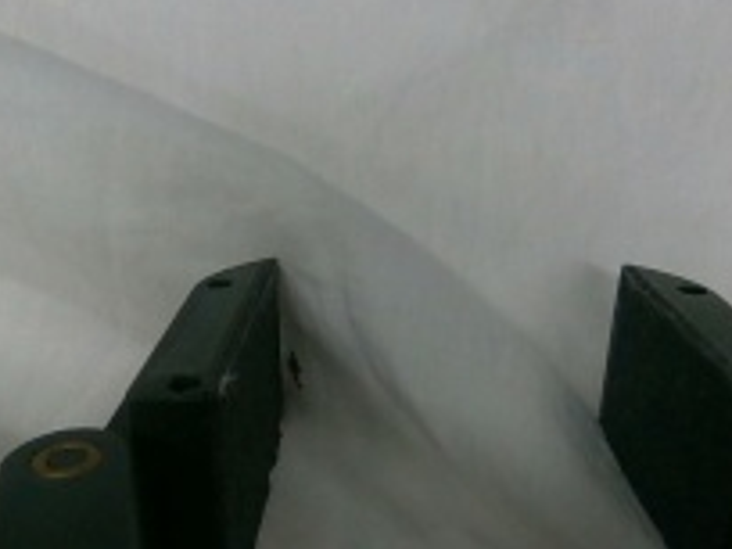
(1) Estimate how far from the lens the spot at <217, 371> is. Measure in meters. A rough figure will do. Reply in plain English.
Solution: The spot at <217, 371> sits 0.08 meters from the camera.
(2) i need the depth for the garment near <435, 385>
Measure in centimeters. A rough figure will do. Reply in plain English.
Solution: The camera is separated from the garment near <435, 385> by 11 centimeters.
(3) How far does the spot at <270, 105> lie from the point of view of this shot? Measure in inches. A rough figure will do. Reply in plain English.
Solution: The distance between the lens and the spot at <270, 105> is 6 inches.
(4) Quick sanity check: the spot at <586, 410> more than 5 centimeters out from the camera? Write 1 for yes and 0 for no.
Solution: 1
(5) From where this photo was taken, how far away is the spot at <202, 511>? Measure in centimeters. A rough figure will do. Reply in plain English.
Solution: Measured from the camera, the spot at <202, 511> is 7 centimeters away.
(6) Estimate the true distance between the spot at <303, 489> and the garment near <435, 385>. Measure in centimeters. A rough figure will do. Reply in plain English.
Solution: The direct distance between the spot at <303, 489> and the garment near <435, 385> works out to 2 centimeters.
